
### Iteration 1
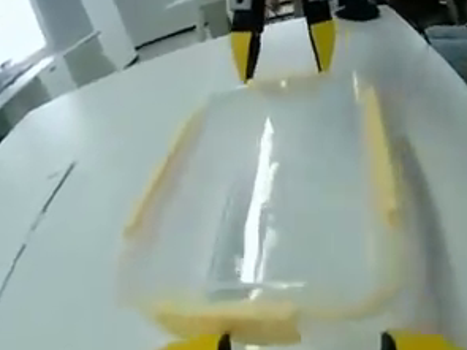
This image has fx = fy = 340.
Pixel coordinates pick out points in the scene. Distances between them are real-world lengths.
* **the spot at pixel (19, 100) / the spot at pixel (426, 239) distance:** 332 centimetres
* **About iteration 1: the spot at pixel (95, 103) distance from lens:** 72 centimetres

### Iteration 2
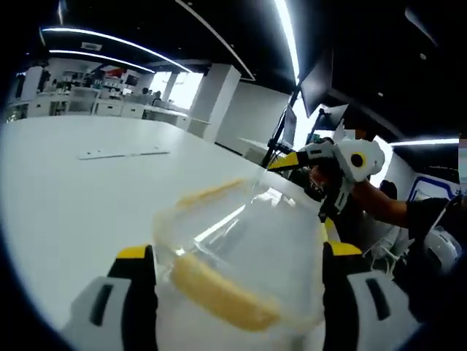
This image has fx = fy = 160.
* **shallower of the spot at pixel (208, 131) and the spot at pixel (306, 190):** The spot at pixel (306, 190)

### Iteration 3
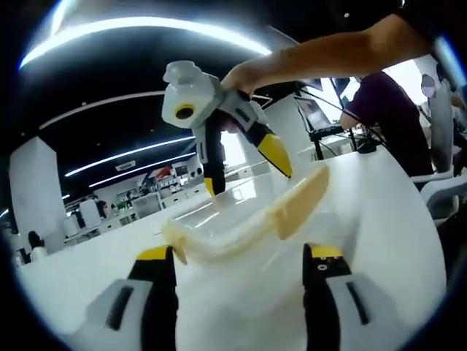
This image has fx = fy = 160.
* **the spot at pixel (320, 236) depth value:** 16 centimetres
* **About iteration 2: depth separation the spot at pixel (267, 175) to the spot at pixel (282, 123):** 19 centimetres
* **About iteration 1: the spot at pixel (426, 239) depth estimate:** 19 centimetres
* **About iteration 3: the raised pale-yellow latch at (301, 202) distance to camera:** 10 centimetres
